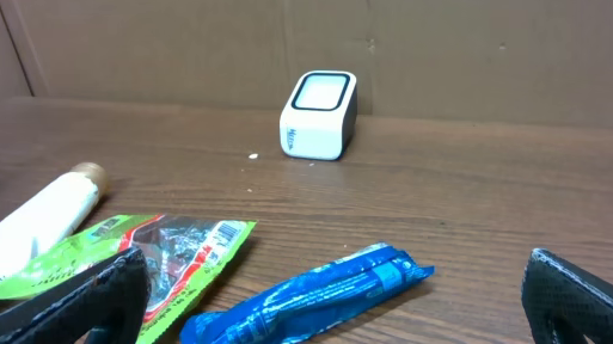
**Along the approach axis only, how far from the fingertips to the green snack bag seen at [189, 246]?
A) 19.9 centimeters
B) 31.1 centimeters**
A

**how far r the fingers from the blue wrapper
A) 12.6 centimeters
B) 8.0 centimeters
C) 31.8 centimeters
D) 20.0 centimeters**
D

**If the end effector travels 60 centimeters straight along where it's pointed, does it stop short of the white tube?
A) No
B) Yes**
A

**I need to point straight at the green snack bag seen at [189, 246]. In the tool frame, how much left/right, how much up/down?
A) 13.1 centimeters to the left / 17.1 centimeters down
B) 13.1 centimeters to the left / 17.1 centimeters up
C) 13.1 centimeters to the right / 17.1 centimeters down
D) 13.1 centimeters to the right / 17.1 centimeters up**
A

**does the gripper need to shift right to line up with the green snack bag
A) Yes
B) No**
B

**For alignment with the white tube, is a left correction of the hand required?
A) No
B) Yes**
B

